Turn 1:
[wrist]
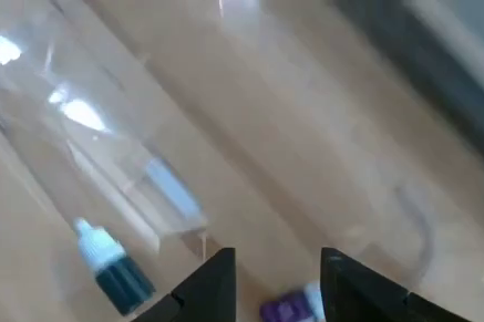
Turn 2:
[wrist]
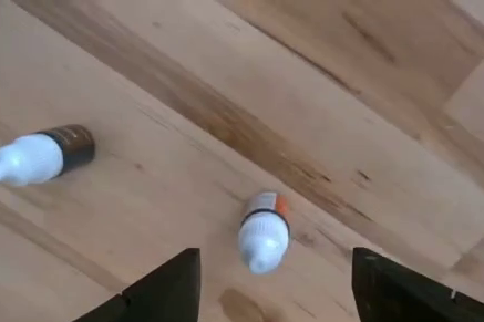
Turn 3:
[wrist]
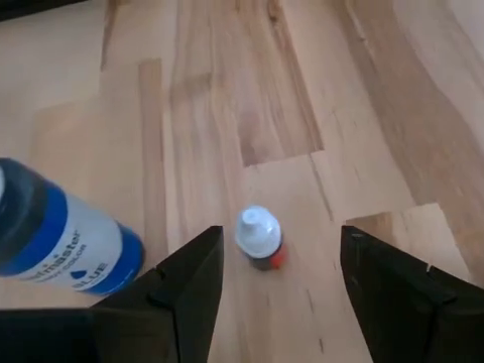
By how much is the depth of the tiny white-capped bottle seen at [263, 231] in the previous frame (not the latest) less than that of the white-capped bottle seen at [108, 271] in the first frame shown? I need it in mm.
37 mm.
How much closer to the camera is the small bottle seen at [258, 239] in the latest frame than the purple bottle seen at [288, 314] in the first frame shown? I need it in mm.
51 mm.
